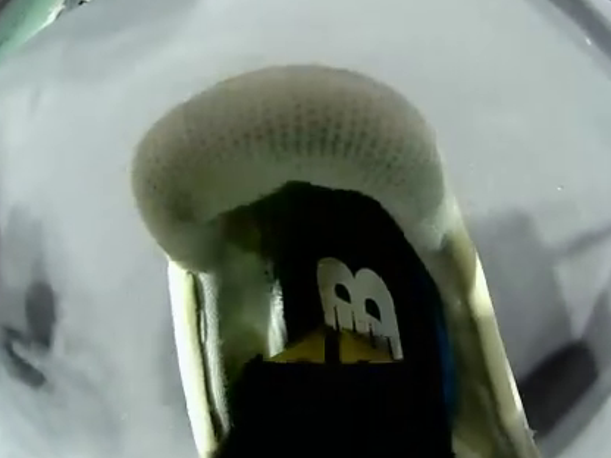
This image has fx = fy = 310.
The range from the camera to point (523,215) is 142 millimeters.
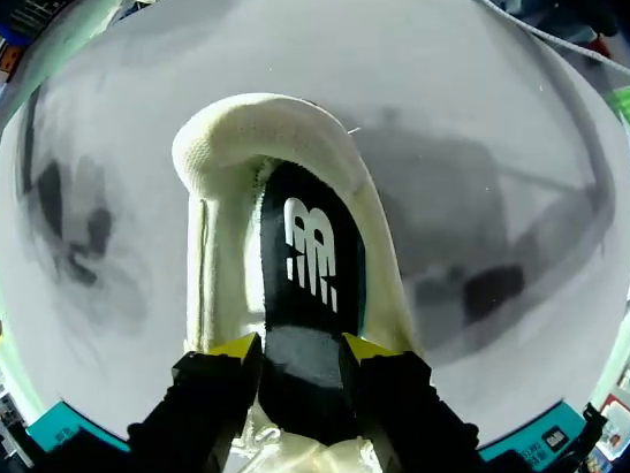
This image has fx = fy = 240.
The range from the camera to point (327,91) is 157 millimeters.
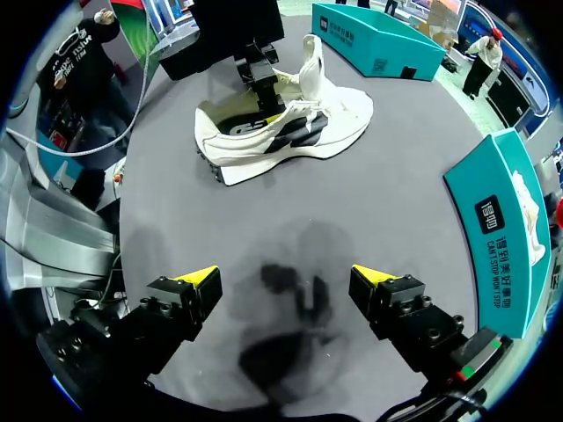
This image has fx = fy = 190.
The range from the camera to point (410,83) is 358 millimeters.
